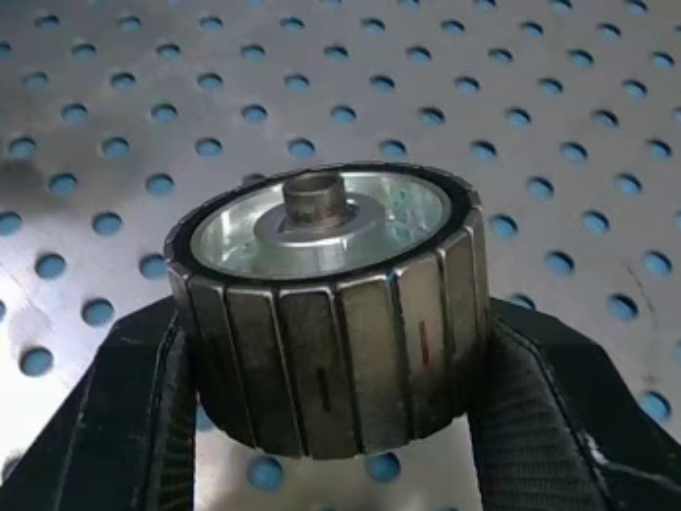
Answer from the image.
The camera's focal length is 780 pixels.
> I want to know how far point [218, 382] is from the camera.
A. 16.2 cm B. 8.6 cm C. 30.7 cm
B. 8.6 cm
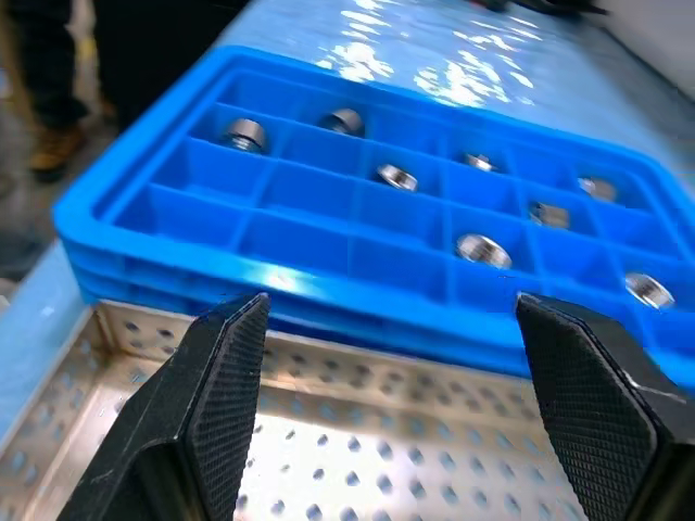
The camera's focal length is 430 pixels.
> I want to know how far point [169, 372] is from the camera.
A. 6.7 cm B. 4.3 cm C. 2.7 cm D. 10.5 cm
A. 6.7 cm
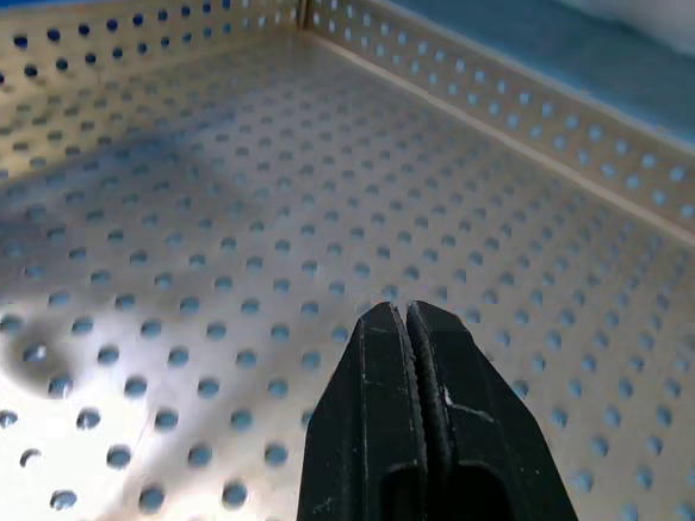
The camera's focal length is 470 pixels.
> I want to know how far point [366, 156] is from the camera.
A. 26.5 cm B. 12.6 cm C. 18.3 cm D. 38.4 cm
A. 26.5 cm
